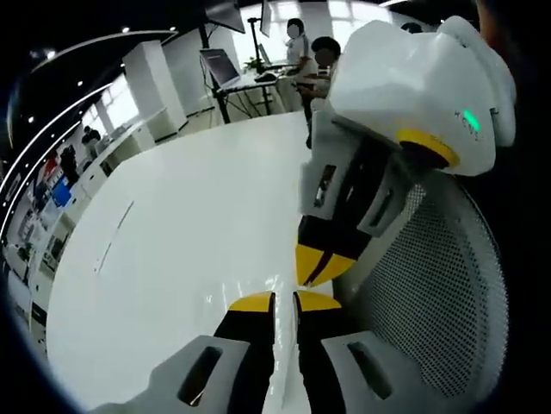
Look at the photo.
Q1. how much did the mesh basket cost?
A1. can't tell from the photo

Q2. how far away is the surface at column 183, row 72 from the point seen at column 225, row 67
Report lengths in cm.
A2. approximately 426.5 cm

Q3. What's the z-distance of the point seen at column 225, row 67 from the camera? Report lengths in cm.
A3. approximately 73.7 cm

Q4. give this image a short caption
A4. robot grippers over a white table

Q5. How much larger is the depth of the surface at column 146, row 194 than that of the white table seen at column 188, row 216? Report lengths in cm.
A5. approximately 10.8 cm

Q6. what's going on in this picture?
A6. a wide-angle robot camera looks over a white table with yellow-tipped grippers and a grey mesh basket, with a few people in the office-like room behind.

